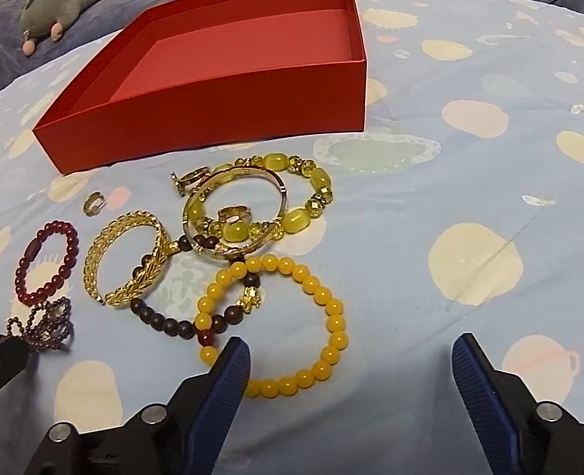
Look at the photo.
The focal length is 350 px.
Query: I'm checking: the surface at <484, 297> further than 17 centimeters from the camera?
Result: no
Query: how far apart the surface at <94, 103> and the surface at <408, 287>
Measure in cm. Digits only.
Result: 31.1
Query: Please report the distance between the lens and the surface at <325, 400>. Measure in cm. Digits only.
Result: 12.7
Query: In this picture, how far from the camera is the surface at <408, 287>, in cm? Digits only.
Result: 14.8
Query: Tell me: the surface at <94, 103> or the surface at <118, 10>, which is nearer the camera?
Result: surface at <94, 103>
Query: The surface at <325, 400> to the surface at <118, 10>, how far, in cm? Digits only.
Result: 113.3
